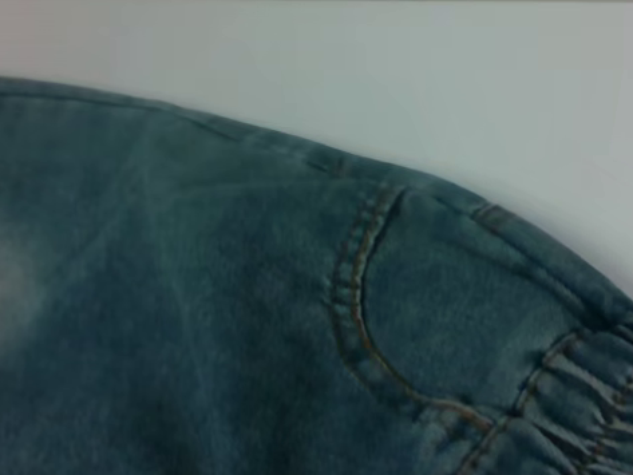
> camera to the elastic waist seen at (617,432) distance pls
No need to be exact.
The depth is 0.23 m.
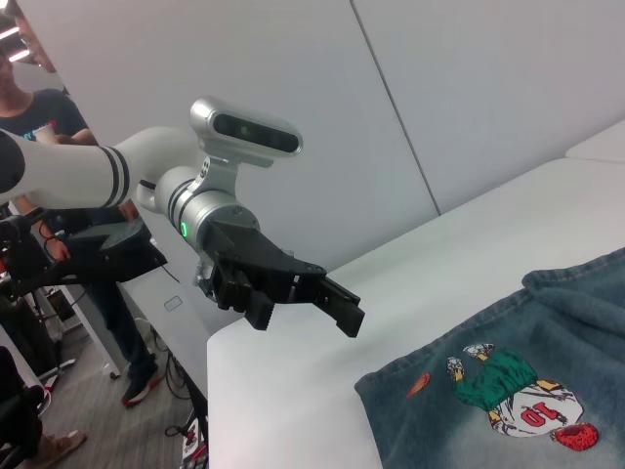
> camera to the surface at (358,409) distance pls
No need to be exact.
The depth is 0.51 m.
